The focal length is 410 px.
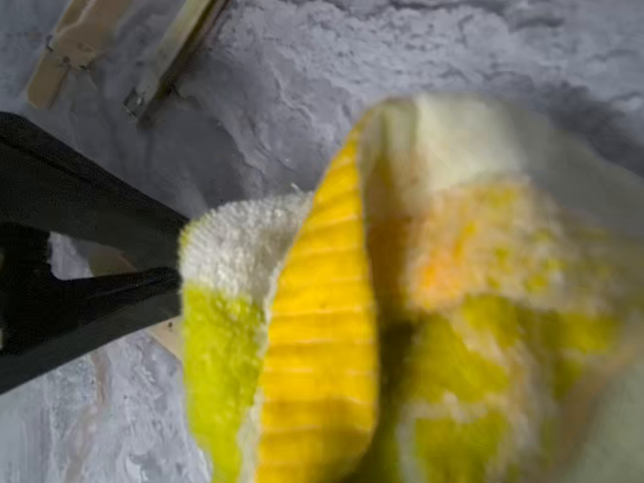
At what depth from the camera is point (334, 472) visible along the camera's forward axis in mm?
67

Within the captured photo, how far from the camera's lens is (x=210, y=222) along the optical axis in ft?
0.310

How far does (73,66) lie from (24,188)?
0.518 ft

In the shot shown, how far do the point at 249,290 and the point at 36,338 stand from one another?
71 millimetres

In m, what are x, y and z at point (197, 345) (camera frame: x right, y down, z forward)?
(-0.027, 0.021, 0.087)

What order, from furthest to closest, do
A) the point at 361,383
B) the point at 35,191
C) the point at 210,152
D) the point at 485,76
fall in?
the point at 210,152 → the point at 485,76 → the point at 35,191 → the point at 361,383

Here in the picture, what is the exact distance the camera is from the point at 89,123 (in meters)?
0.194

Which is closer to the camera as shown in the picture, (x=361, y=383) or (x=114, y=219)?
(x=361, y=383)

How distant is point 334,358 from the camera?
0.070m

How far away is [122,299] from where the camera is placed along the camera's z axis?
121 millimetres

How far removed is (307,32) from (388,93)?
4.2 centimetres

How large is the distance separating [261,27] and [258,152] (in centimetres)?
4.9

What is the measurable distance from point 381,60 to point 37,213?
10.6cm

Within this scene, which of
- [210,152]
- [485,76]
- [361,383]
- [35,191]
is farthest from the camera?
[210,152]

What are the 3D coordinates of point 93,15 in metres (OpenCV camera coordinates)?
(-0.112, -0.104, 0.188)

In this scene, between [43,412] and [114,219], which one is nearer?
[114,219]

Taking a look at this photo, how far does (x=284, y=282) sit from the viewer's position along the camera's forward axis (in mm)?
77

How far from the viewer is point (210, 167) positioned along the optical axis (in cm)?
15.1

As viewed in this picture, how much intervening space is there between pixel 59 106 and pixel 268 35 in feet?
0.459

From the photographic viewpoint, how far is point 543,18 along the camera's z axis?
11.2 centimetres

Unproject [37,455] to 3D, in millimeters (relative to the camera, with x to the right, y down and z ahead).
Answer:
(-118, 83, 159)

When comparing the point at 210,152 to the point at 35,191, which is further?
the point at 210,152

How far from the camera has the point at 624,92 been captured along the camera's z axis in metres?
0.101
